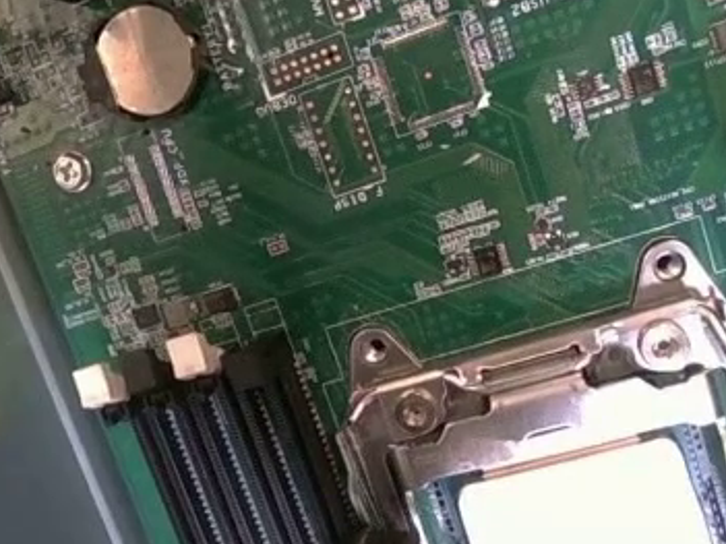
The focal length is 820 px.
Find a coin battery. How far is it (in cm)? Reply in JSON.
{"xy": [145, 61], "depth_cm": 15.2}
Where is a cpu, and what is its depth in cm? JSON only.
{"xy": [600, 530], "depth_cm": 15.3}
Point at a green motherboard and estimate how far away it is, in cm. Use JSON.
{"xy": [342, 149], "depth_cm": 15.4}
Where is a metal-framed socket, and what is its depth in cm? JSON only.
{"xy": [528, 389], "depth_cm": 15.1}
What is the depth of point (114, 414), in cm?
16.0
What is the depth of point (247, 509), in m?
0.17
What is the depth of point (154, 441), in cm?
17.3
